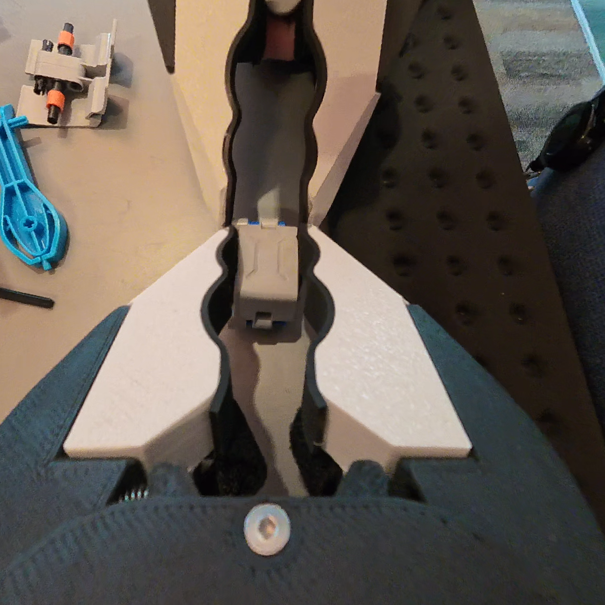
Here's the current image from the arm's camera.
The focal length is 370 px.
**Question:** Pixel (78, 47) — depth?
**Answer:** approximately 19.1 centimeters

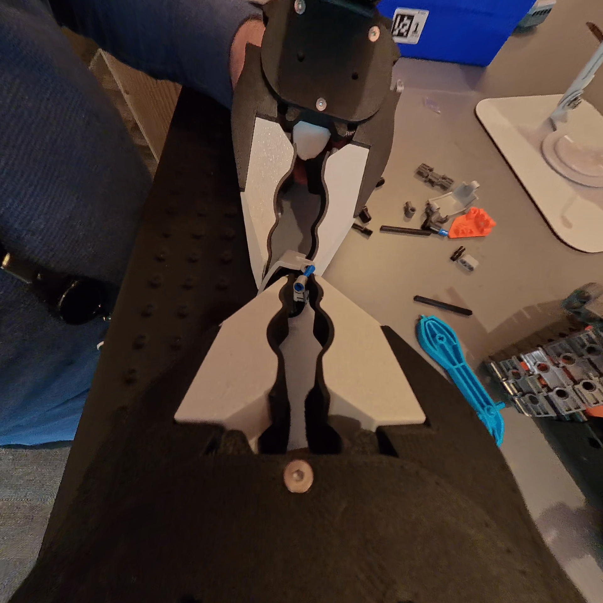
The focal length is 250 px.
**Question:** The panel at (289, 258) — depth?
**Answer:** approximately 15.7 centimeters

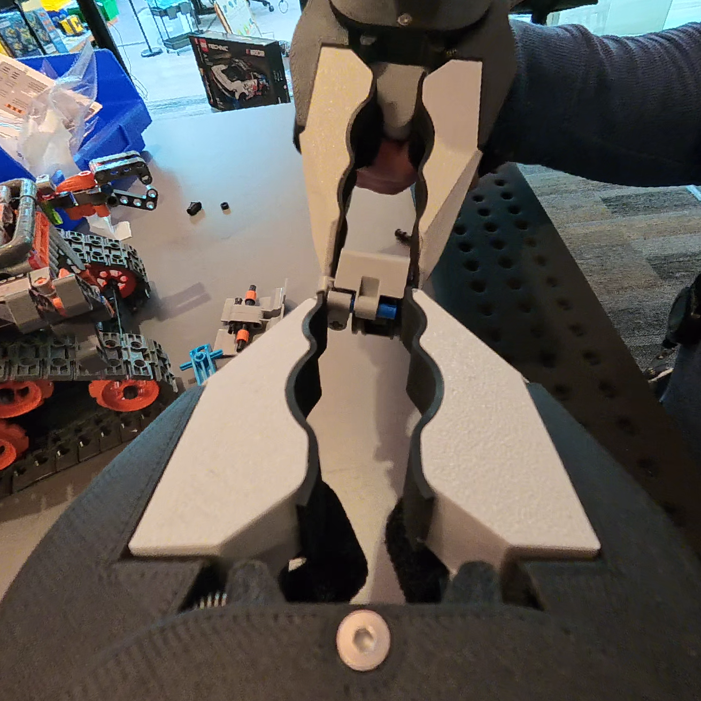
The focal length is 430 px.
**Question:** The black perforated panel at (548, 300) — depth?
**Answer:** approximately 26.5 centimeters

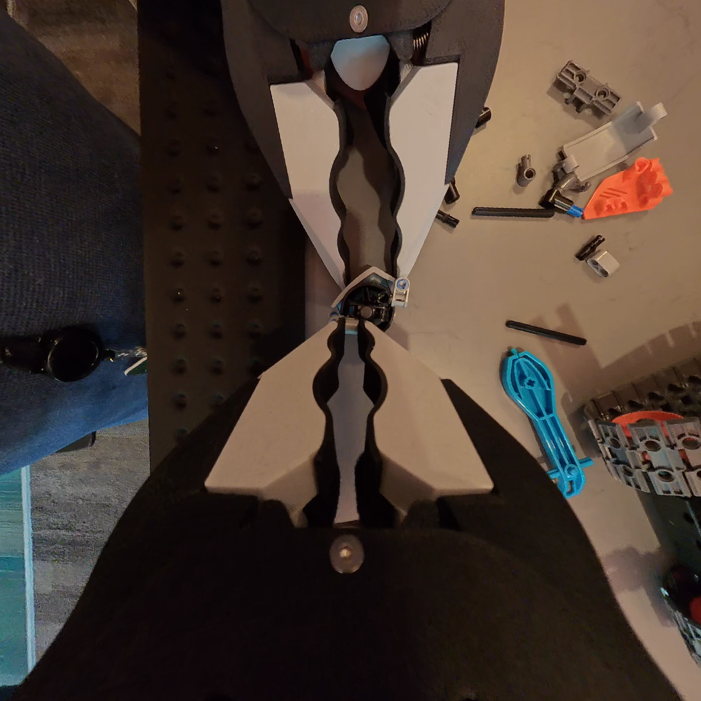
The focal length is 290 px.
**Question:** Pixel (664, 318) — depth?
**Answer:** approximately 17.8 centimeters

